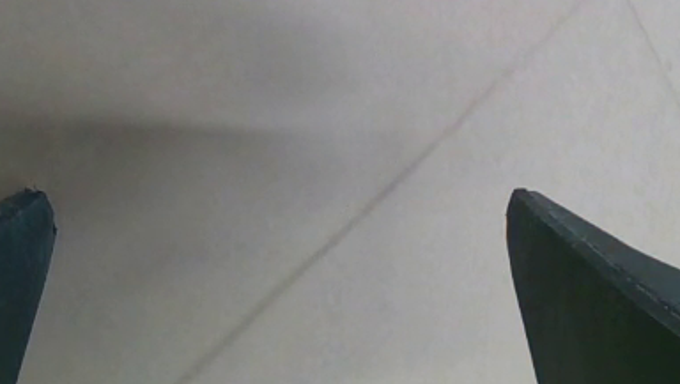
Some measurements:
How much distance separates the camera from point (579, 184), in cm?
Approximately 23.4 centimeters.

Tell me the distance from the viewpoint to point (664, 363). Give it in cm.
Approximately 8.9 centimeters.

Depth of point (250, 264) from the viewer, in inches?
Approximately 7.2 inches.

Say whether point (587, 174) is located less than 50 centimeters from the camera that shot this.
Yes.

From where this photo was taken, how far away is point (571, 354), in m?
Approximately 0.118 meters.

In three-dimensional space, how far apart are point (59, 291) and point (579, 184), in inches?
Approximately 6.0 inches.

